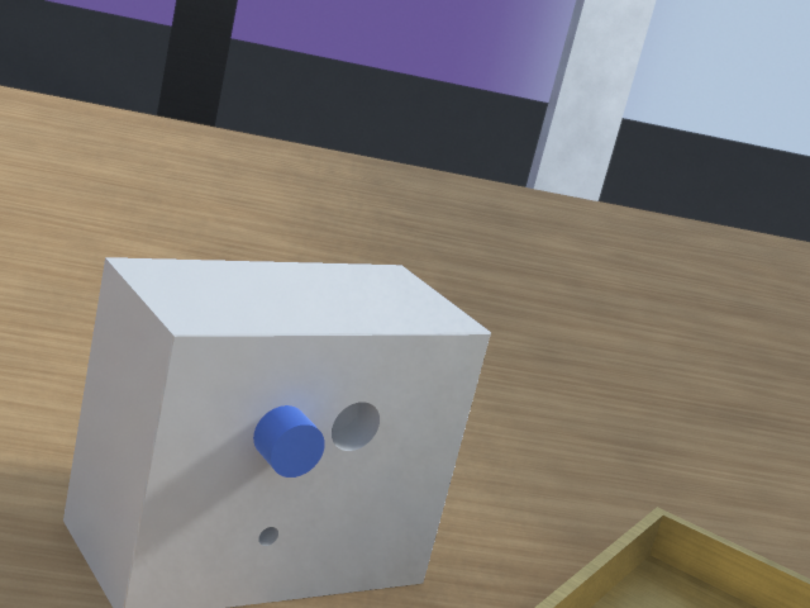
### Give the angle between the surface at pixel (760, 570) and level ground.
90°

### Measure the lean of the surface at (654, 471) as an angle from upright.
90°

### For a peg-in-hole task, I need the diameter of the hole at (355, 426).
0.7 inches

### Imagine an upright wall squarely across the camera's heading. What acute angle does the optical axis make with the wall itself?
71°

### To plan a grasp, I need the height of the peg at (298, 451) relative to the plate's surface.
0.5 inches

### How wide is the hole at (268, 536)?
0.3 inches

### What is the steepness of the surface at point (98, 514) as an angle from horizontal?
90°

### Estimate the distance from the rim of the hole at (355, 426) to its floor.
0.5 inches

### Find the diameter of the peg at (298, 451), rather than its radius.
0.7 inches

